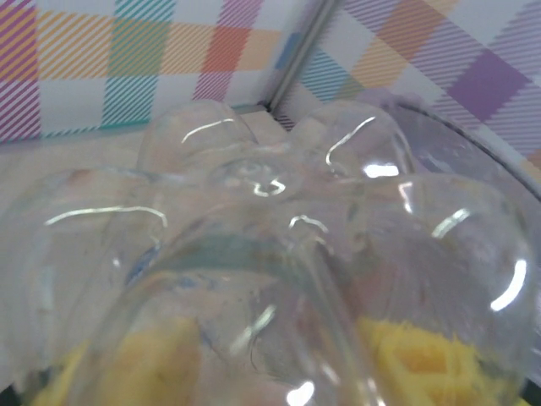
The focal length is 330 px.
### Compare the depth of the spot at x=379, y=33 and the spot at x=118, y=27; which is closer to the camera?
spot at x=118, y=27

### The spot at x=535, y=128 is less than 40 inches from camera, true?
yes

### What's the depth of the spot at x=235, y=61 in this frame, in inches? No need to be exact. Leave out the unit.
25

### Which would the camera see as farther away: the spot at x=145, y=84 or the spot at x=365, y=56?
spot at x=365, y=56

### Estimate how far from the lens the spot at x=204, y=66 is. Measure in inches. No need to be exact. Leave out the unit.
23

